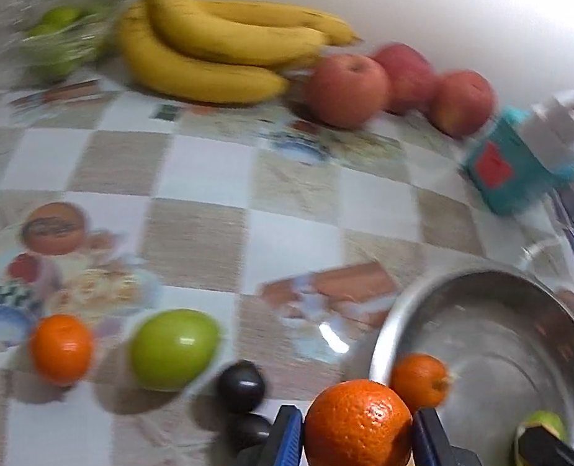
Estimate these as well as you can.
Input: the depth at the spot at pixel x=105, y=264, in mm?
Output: 217 millimeters
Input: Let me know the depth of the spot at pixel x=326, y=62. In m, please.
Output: 0.311 meters
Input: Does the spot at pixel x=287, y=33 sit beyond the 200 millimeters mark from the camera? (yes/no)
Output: yes
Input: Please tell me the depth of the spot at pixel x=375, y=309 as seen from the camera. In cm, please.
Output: 24.2 centimeters
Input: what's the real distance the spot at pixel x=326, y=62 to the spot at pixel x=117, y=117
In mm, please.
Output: 178 millimeters
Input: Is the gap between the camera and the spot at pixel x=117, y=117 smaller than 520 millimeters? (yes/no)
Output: yes
